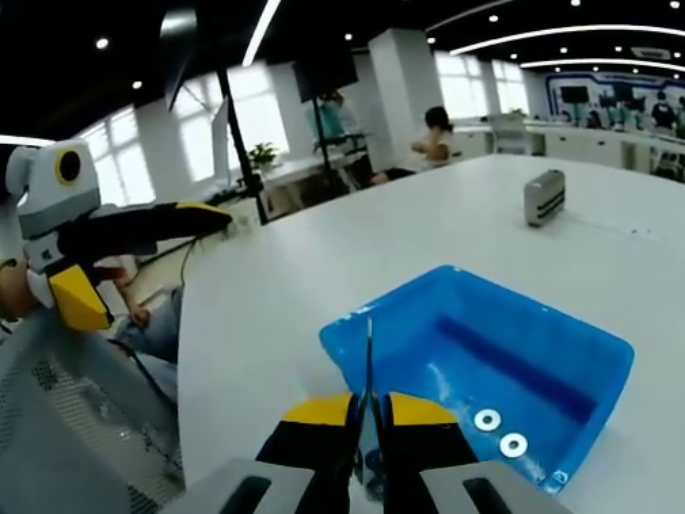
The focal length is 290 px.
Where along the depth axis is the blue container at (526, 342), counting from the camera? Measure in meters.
roughly 0.16 meters
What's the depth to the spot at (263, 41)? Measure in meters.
roughly 3.23 meters
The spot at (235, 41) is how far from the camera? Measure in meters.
roughly 2.90 meters
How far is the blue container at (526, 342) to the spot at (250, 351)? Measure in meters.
roughly 0.25 meters
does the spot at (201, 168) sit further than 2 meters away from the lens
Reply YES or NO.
YES
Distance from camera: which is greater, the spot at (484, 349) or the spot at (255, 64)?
the spot at (255, 64)
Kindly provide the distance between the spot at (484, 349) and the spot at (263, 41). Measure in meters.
roughly 4.63 meters
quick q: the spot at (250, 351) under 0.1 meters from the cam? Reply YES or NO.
NO
